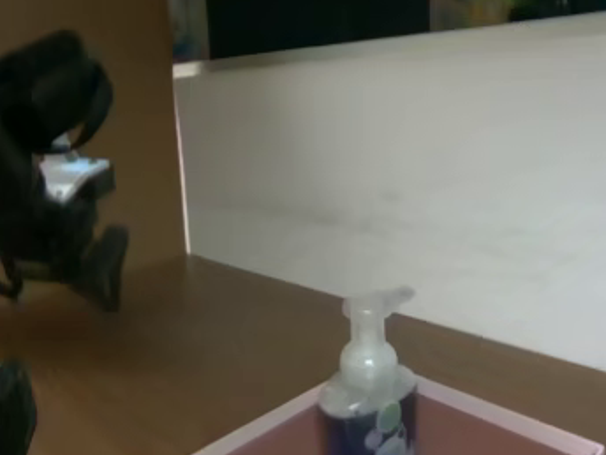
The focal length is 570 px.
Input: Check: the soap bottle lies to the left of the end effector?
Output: nope
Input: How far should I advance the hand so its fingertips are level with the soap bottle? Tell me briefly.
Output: About 23.3 cm along the axis.
